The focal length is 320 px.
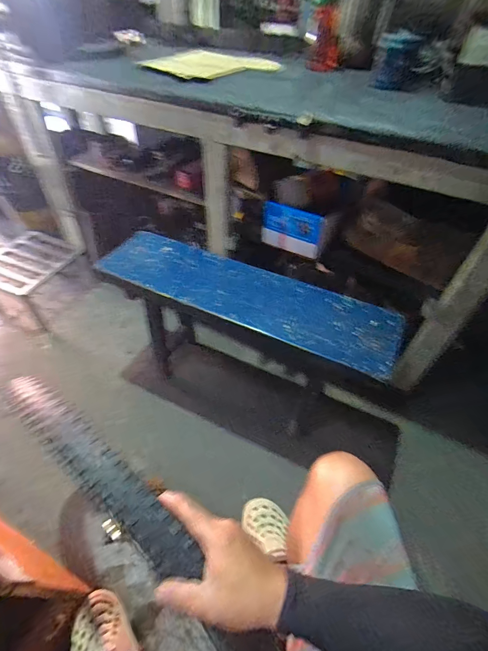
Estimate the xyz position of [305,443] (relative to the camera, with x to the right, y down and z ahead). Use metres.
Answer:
(0.200, 0.386, 1.051)

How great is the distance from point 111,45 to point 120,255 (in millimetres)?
749

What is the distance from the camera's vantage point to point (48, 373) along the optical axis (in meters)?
1.258

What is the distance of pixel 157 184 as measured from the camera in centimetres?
128.5

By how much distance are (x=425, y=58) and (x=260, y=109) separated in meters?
0.518

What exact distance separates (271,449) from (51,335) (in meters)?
1.017

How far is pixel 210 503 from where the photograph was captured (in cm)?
101.6

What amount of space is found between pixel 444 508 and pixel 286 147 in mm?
1123

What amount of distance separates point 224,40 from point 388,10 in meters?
0.657

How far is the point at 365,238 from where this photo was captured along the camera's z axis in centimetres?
95.1

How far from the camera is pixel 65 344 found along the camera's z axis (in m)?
1.337

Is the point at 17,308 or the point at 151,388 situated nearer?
the point at 151,388

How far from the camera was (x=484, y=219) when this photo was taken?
0.703 metres

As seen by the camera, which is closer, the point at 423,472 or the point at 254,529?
the point at 254,529

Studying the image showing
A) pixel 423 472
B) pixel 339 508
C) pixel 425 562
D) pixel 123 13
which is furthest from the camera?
pixel 123 13

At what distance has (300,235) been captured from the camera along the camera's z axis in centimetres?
95.0

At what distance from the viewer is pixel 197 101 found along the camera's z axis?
0.788m

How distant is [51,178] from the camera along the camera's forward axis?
4.272ft

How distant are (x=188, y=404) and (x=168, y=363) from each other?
0.163 m

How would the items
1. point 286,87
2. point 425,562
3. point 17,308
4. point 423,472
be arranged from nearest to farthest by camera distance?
point 286,87 < point 425,562 < point 423,472 < point 17,308

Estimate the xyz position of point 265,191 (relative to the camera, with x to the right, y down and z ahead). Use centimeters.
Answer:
(6.9, -42.5, 101.6)

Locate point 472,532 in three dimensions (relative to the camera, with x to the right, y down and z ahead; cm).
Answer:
(65.9, 59.7, 92.6)

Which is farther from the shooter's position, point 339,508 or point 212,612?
point 339,508
